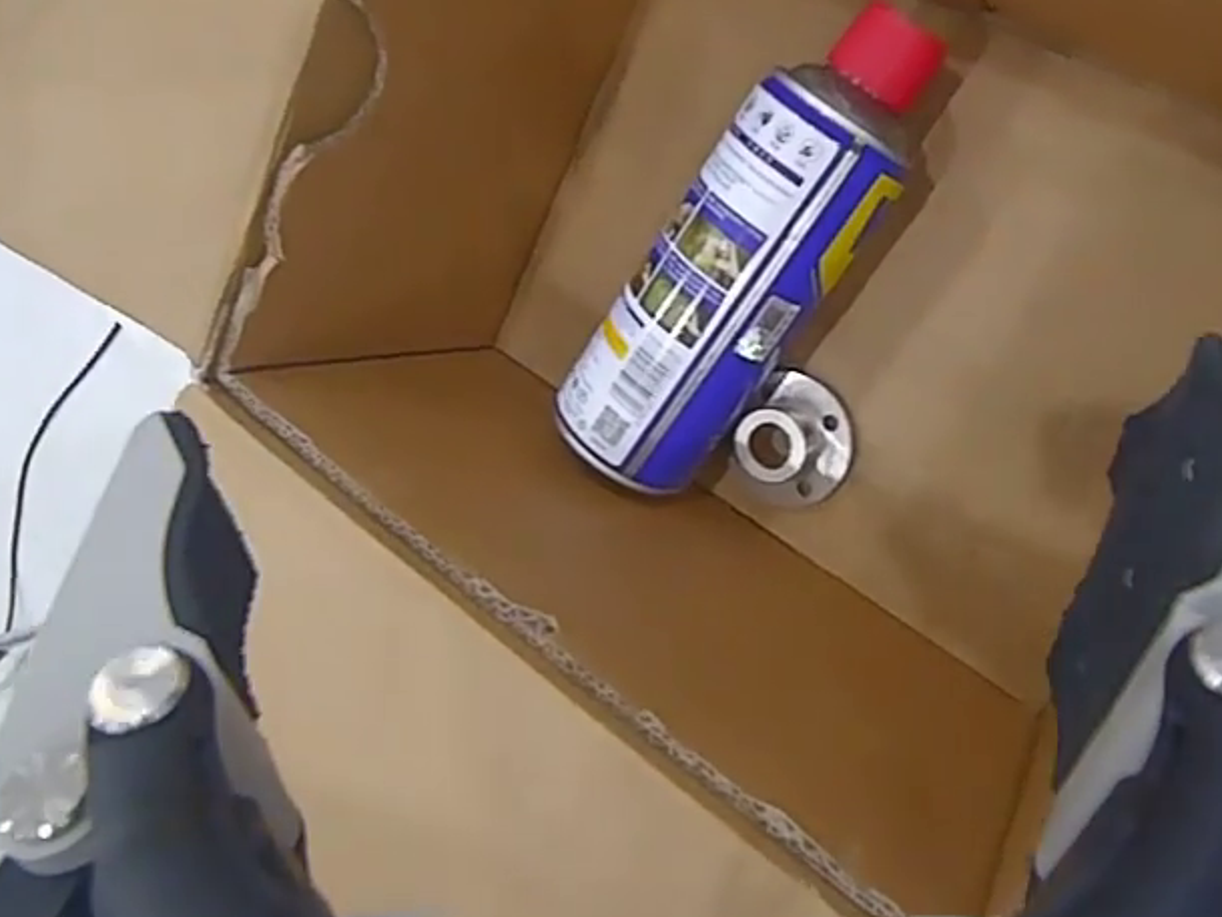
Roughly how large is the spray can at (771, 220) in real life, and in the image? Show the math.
Real size ≈ 19.6 cm
Opposite edges: (594, 467), (914, 22)
Size in the image = √((914 - 594)² + (467 - 22)²) = 548 px
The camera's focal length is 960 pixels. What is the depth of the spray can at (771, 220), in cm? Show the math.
Distance from the camera = focal length · real size / size in the image = 960 · 19.6 / 548 = 34.3 cm
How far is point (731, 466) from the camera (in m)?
0.404
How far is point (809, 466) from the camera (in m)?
0.383
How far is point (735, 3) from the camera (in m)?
0.393
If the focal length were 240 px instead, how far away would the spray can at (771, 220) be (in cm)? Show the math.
Distance from the camera = focal length · real size / size in the image = 240 · 19.6 / 548 = 8.6 cm
